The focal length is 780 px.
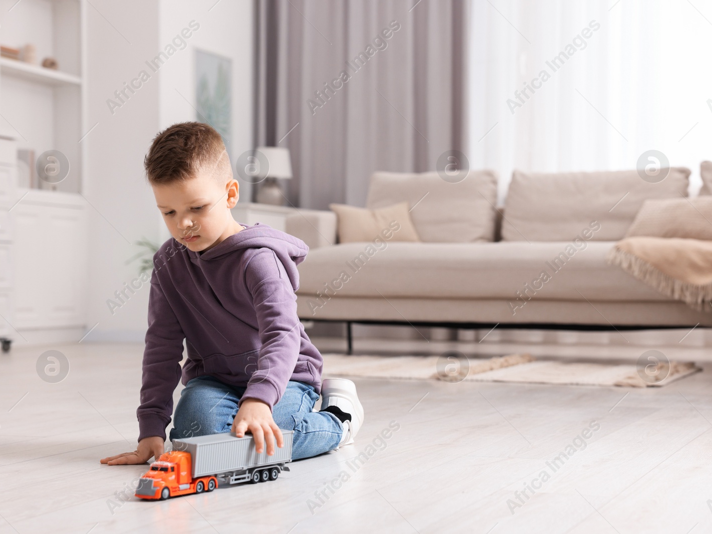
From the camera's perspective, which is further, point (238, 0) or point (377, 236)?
point (238, 0)

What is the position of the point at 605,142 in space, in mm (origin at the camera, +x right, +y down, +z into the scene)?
(1374, -683, 4282)

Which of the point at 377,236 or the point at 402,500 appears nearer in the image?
the point at 402,500

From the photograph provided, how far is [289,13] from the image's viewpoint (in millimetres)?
5077

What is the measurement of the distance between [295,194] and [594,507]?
4.24 m

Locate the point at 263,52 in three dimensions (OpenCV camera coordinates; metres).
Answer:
(-0.61, -1.41, 5.11)

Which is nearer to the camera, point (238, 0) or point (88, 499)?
point (88, 499)

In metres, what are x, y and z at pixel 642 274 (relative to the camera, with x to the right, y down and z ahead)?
(1.08, 0.03, 2.92)

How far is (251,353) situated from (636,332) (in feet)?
11.2

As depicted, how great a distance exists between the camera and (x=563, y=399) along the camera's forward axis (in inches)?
82.0

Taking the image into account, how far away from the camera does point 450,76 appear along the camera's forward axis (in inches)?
184

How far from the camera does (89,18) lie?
4.54 metres

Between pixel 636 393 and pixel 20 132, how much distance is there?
11.7ft

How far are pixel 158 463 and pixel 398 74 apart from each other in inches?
159

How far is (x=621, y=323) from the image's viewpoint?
302cm

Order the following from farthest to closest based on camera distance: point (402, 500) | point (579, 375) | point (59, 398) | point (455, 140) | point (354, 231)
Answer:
point (455, 140)
point (354, 231)
point (579, 375)
point (59, 398)
point (402, 500)

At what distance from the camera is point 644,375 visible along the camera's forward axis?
100 inches

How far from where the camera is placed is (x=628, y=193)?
3.63m

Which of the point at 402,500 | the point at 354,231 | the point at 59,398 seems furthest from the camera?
the point at 354,231

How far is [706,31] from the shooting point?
4046mm

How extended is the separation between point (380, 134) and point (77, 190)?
6.02ft

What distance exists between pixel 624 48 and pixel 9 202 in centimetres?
327

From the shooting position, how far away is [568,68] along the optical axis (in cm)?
438
